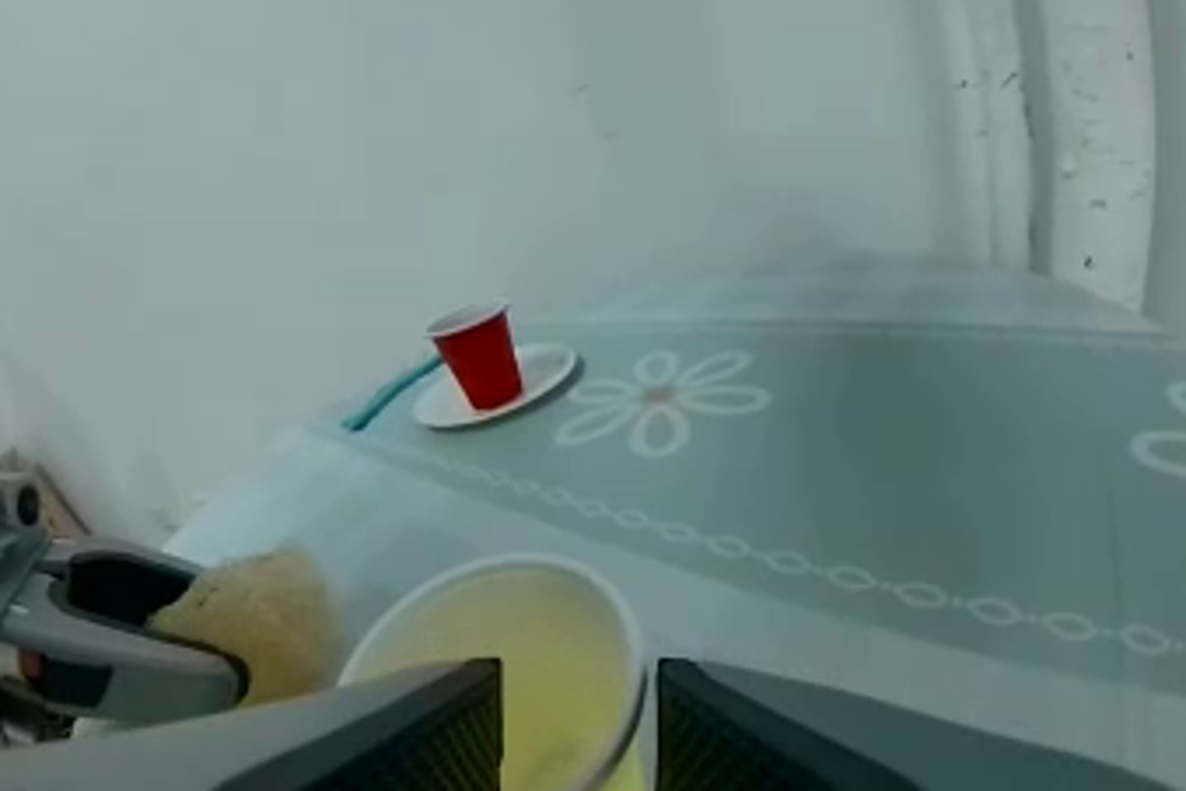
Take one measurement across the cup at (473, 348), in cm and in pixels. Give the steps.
Real size ≈ 8.5 cm
Edges: (465, 309), (487, 407)
Size in pixels = √((487 - 465)² + (407 - 309)²) = 100 px
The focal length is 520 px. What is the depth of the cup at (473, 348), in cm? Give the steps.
Depth = focal length · real size / size in pixels = 520 · 8.5 / 100 = 44.2 cm
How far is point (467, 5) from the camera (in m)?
0.72
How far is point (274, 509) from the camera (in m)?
0.41
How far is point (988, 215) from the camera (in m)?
0.48
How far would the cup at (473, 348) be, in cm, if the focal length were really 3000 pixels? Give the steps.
Depth = focal length · real size / size in pixels = 3000 · 8.5 / 100 = 255.0 cm
